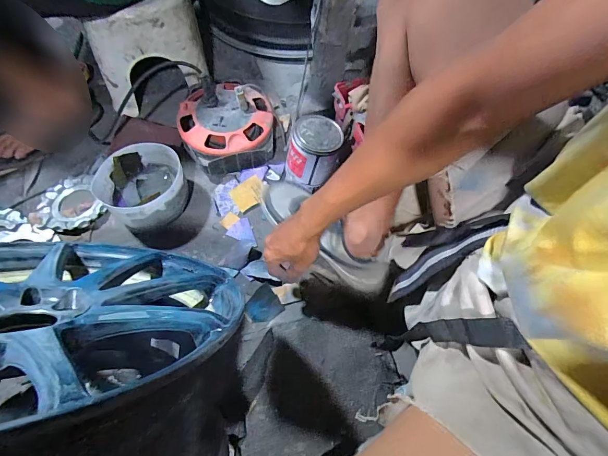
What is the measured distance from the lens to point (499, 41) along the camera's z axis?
0.857 ft

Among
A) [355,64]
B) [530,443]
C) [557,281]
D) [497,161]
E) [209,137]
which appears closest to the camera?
[557,281]

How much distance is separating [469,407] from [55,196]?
0.791m

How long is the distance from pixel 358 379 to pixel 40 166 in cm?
77.9

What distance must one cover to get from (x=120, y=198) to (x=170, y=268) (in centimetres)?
25.3

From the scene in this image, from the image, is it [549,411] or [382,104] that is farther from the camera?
[382,104]

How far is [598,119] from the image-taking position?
236 millimetres

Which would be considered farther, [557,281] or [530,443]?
[530,443]

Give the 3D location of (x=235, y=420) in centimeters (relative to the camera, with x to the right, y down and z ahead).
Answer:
(-10.7, 29.9, 53.3)

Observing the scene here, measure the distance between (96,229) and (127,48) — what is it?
0.367 meters

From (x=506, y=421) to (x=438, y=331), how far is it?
0.306ft

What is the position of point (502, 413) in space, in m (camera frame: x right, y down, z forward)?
(0.162, 0.151, 0.280)

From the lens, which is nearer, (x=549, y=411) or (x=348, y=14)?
(x=549, y=411)

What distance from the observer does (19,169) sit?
714 millimetres

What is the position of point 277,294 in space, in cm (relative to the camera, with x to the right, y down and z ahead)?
(-5.0, 12.6, 65.0)

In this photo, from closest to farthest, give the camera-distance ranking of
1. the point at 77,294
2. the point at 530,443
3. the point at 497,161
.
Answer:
the point at 530,443
the point at 497,161
the point at 77,294

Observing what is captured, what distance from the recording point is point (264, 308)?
624mm

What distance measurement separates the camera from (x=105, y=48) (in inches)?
26.83

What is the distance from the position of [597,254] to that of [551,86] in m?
0.120

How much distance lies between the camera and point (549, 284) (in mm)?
215

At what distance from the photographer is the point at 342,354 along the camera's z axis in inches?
23.61

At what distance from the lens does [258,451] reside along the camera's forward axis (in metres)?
0.531

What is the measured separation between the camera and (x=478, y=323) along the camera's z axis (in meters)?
0.293
